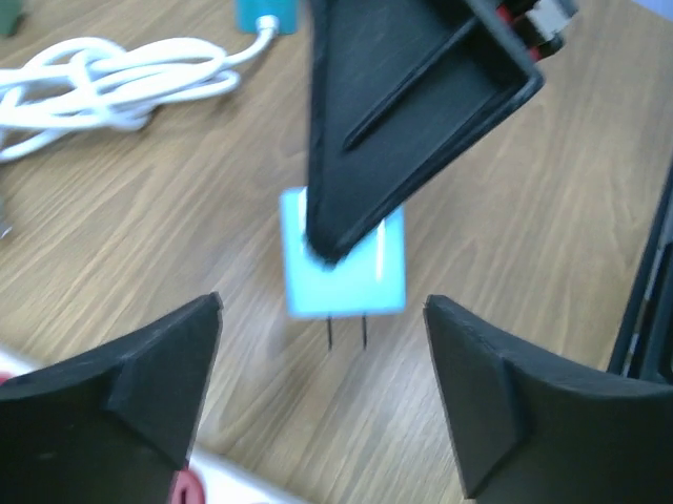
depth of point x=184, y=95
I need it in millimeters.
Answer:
260 millimeters
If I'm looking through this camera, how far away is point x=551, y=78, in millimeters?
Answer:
356 millimeters
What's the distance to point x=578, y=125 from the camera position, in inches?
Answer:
13.3 inches
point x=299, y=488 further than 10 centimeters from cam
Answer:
yes
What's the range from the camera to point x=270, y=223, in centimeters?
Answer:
26.8 centimeters
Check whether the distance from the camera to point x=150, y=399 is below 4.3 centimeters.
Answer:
no
